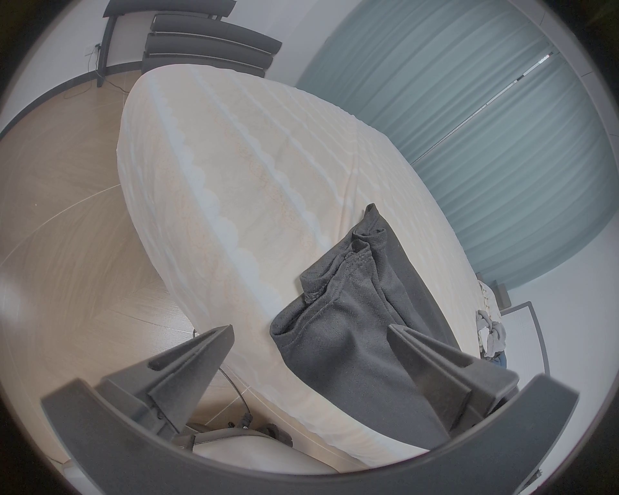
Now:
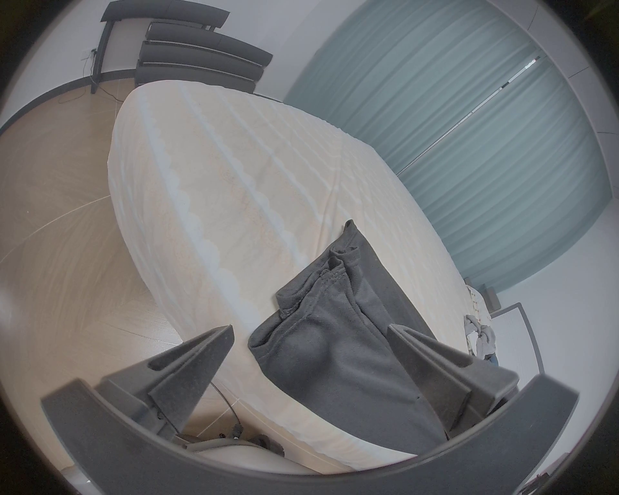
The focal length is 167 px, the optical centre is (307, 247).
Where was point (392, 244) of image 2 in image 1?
[410, 232]
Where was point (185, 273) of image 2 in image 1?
[200, 254]
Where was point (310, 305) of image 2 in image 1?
[336, 289]
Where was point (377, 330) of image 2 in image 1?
[401, 318]
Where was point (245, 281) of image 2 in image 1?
[266, 262]
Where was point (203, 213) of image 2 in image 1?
[220, 189]
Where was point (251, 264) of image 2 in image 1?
[273, 244]
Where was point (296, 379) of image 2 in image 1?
[319, 370]
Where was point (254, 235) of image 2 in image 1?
[274, 213]
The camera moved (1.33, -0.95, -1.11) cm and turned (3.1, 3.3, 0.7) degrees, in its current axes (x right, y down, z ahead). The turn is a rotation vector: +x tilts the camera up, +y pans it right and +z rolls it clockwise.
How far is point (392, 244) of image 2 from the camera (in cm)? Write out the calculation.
Match in image 1: (410, 232)
Lens distortion: too large to triangulate
Depth ≈ 35.2 cm
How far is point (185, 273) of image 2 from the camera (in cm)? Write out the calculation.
Match in image 1: (200, 254)
Lens distortion: too large to triangulate
Depth ≈ 11.9 cm
